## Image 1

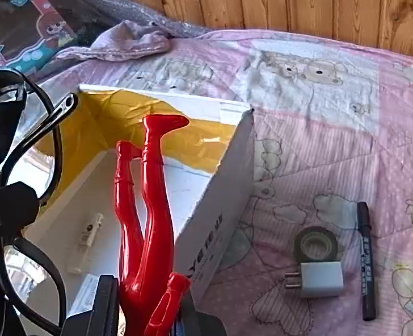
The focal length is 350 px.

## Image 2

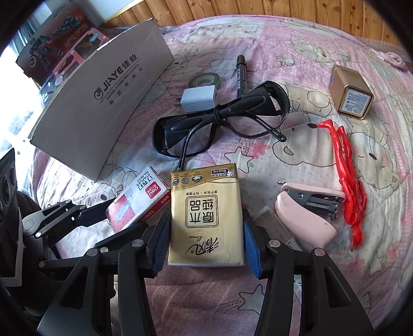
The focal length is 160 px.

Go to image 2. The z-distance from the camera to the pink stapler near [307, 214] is 93 mm.
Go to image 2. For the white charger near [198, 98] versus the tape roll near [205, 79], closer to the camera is the white charger.
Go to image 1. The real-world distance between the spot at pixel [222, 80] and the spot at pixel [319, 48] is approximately 207 mm.
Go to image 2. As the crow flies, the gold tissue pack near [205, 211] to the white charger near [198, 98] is 135 mm.
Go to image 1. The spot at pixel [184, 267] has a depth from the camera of 252 mm.
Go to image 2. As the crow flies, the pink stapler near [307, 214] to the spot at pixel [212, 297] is 98 mm.
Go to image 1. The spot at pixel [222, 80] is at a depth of 592 mm.
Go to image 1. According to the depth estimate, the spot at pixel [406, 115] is 483 mm from the camera.
